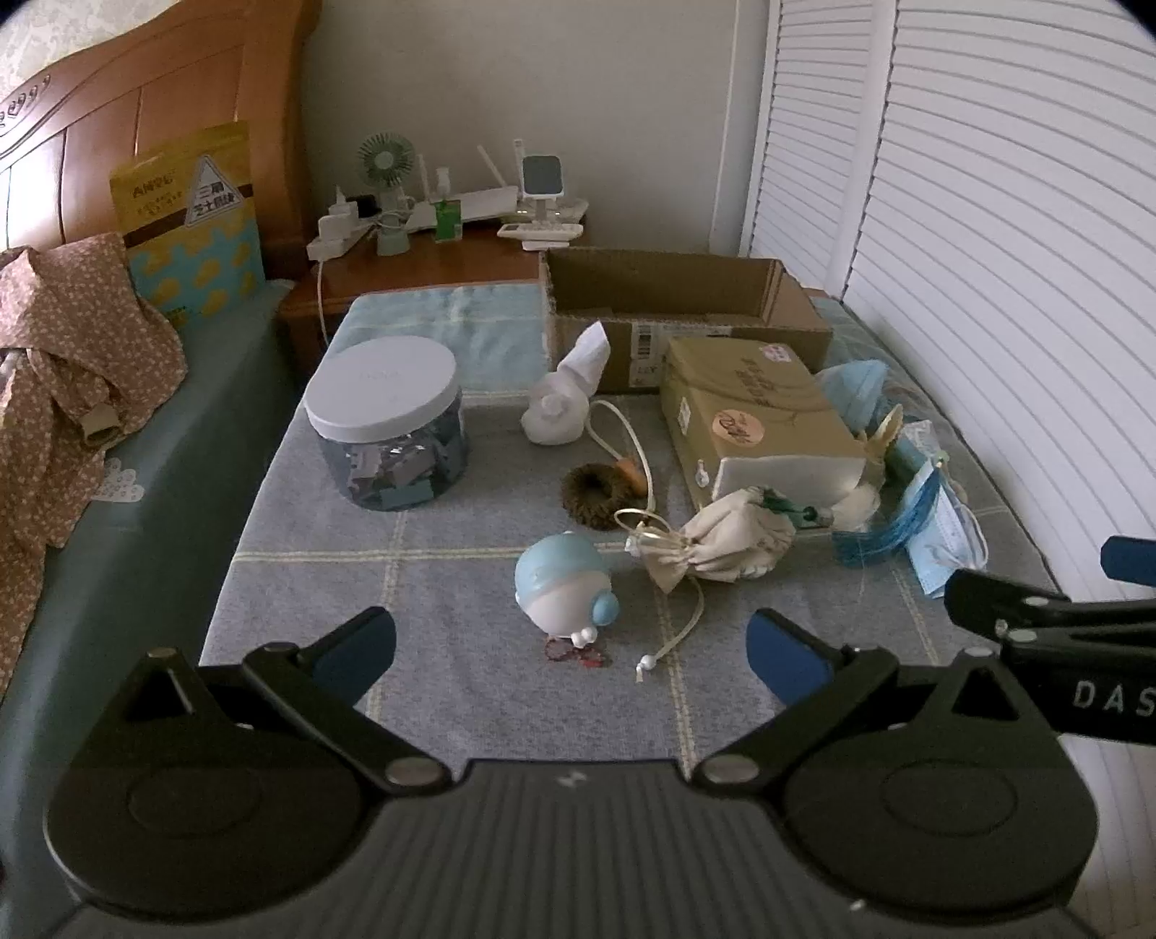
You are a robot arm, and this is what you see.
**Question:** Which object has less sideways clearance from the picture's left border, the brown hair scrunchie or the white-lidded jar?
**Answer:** the white-lidded jar

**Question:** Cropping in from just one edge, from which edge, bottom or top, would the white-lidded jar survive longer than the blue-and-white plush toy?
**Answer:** bottom

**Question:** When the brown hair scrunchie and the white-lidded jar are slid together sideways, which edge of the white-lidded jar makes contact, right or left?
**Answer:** right

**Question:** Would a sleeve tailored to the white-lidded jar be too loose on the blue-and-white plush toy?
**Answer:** yes

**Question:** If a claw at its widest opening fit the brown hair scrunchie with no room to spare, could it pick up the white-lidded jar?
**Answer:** no

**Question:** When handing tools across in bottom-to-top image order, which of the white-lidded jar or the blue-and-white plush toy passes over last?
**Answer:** the white-lidded jar

